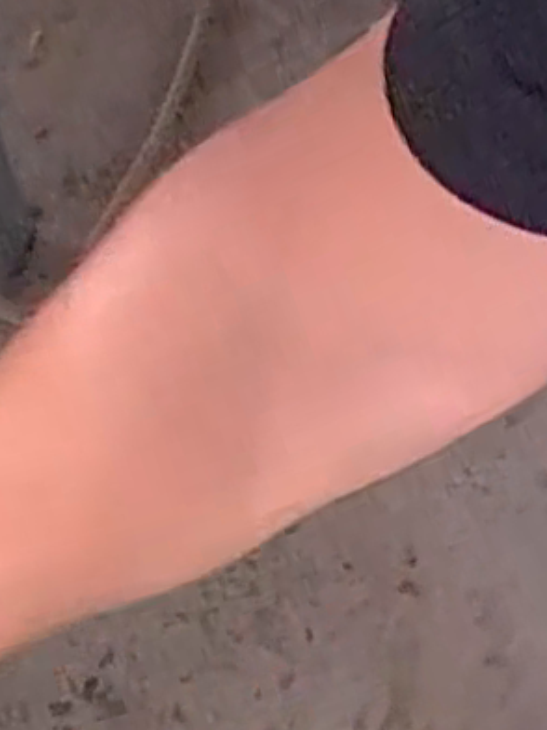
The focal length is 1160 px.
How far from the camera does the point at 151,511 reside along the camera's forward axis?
0.30m

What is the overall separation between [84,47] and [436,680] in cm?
43.0

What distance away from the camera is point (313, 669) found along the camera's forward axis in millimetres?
553

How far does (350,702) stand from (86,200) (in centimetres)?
34.1

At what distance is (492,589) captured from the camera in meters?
0.56

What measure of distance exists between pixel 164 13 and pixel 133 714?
444 mm

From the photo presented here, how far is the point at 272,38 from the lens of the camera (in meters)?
0.72

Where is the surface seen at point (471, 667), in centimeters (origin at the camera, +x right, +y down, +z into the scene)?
(9.6, 14.6, 55.5)

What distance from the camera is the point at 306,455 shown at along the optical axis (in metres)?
0.29

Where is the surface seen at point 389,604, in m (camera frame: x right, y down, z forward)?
(0.057, 0.117, 0.563)

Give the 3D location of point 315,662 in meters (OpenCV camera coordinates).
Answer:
(0.021, 0.144, 0.555)

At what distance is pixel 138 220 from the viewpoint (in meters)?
0.28

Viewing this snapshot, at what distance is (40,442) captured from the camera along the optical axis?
0.988ft

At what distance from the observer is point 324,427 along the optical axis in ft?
0.94

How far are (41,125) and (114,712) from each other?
0.35 m

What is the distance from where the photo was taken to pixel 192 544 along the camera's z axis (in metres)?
0.32

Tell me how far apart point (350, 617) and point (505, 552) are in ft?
0.27
